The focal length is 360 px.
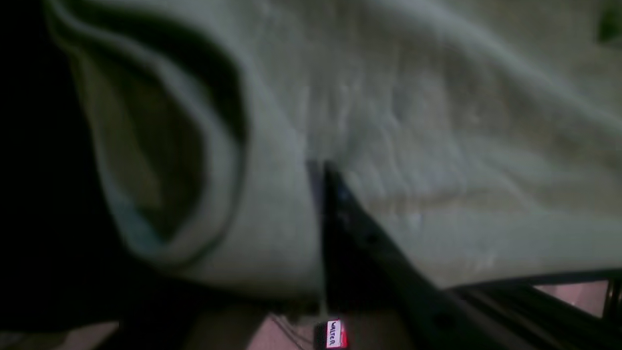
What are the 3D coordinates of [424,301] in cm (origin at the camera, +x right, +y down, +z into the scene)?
(2.1, 2.3, 6.5)

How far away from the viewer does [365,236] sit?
0.083m

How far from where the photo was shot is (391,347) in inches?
2.66

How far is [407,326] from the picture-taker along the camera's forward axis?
61mm

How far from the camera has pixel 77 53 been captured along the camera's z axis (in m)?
0.100

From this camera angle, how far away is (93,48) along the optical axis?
0.100 metres

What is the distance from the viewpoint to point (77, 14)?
0.099m

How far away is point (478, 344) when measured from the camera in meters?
0.057

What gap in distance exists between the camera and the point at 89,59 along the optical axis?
0.331 feet

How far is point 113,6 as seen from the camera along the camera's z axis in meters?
0.099
